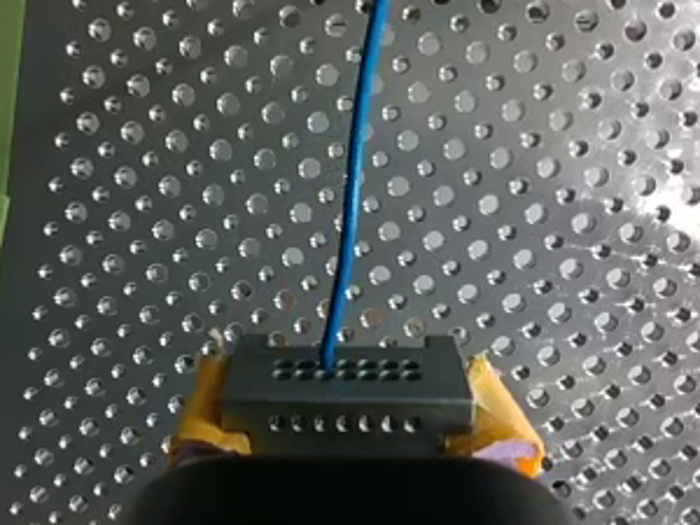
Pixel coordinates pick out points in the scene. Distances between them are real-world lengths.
Q: Please give distance of the point at [330, 274] from the point at [381, 87].
A: Approximately 83 mm.
Q: Estimate the distance that separates the point at [57, 166] and the point at [388, 38].
A: Approximately 157 mm.
Q: How far apart are the point at [358, 227] and the point at [246, 138] in real space, point to point?
A: Approximately 63 mm.
Q: does the camera sit more than 620 mm from the point at [246, 138]
(Y/N)
A: N.
Q: Where along the depth axis is the point at [330, 274], counting from the camera?
A: Approximately 313 mm.
